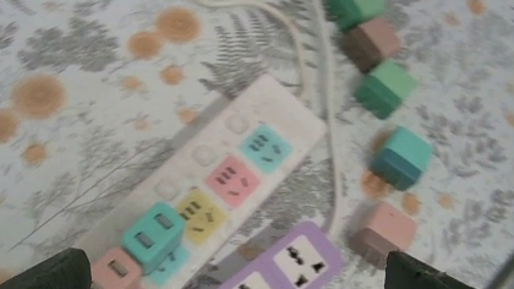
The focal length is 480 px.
Would it be wrong to deny that the pink cube @ 389,229 is to the left of the white power strip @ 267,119, from the camera's perspective?
no
To set a cup down as far from the teal plug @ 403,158 as possible, which side of the image should it go on, right or left?
left
If the white power strip were pushed sideways until it fit snugly against the pink cube @ 389,229, which way would it travel in the photo, right or left?
right
Rotating the picture 90 degrees counterclockwise, which would sit farther right, the pink cube @ 389,229 or the white power strip?
the pink cube
In which direction, right or left, would the teal plug travel across the frame if it were taken away from the middle?
right
